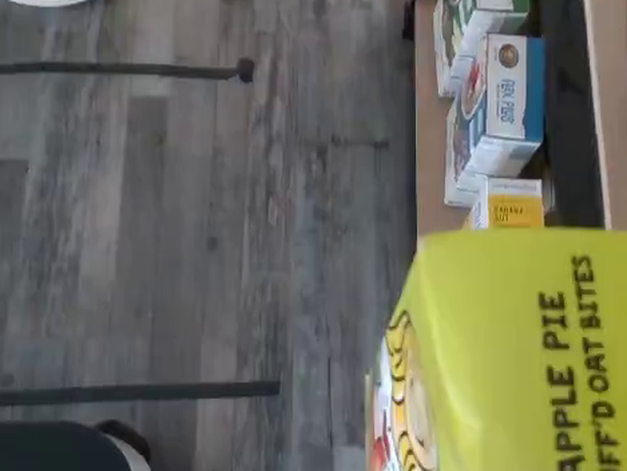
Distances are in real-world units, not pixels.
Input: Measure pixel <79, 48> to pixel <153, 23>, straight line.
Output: ~11.2 centimeters.
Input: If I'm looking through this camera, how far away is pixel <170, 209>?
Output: ~110.8 centimeters.
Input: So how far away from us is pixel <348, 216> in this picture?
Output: ~110.5 centimeters.
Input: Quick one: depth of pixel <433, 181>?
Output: ~105.0 centimeters.
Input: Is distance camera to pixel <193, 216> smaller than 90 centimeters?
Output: No.
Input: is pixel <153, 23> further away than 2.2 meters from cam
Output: No.
